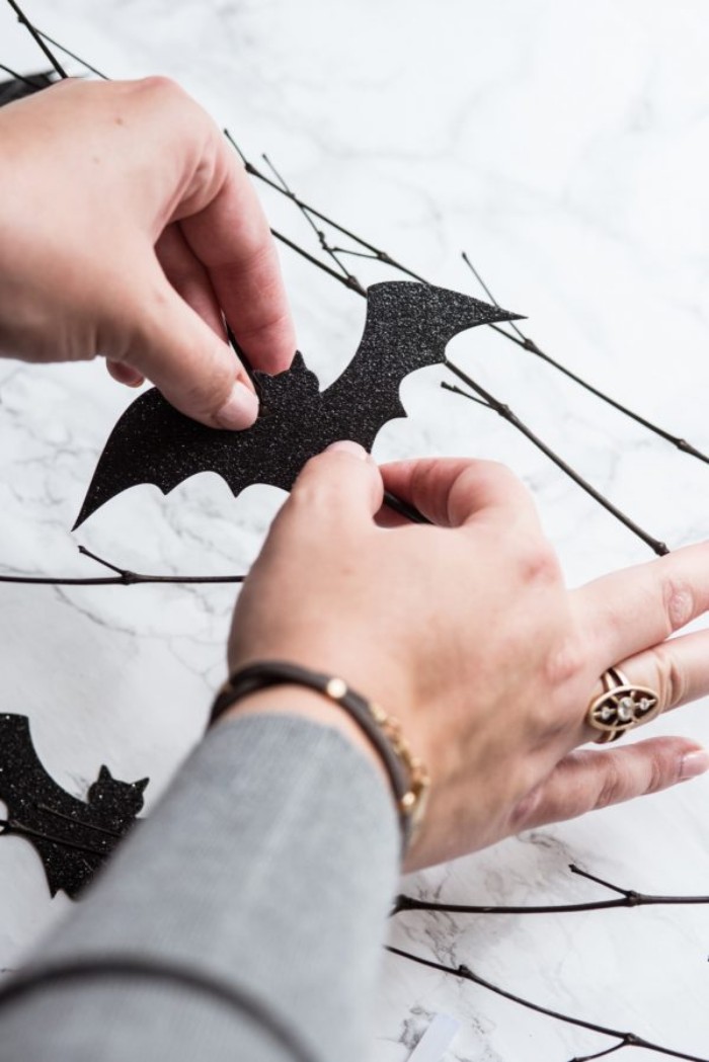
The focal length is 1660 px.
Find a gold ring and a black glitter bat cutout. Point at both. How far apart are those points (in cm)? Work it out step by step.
Gold ring: at (621, 707), depth ≈ 43.2 cm
Black glitter bat cutout: at (292, 405), depth ≈ 48.0 cm
Offset across the image ≈ 12.0 cm
Depth offset = 48.0 − 43.2 = 4.8 cm
Distance = √(offset across the image² + depth offset²) = √(12.0² + 4.8²) = 12.9 cm
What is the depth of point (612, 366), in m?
0.541
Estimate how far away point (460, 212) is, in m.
0.569
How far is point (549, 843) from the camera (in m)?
0.483
